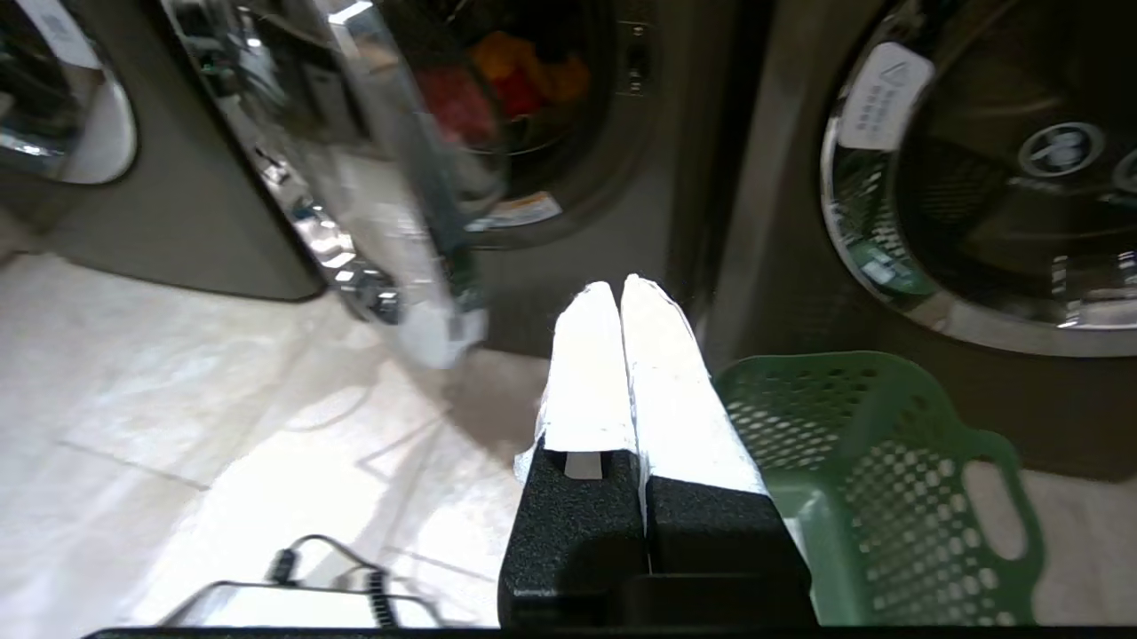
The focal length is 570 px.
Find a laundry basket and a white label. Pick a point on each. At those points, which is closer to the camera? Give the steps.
Laundry basket: pixel (858, 440), depth ≈ 77.1 cm
White label: pixel (894, 76), depth ≈ 47.6 cm
Depths: 47.6 < 77.1
Closer to the camera: white label
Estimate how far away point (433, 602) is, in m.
0.82
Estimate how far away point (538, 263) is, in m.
0.84
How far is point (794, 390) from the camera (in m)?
0.72
